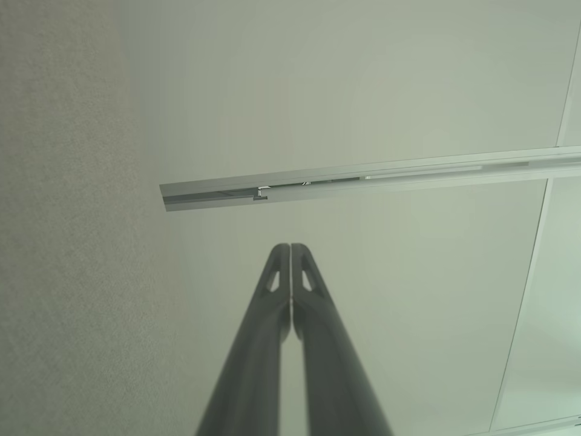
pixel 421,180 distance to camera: 53 cm
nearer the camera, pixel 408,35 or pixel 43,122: Pixel 43,122
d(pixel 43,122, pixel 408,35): 49 cm
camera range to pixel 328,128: 50 cm
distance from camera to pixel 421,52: 47 cm
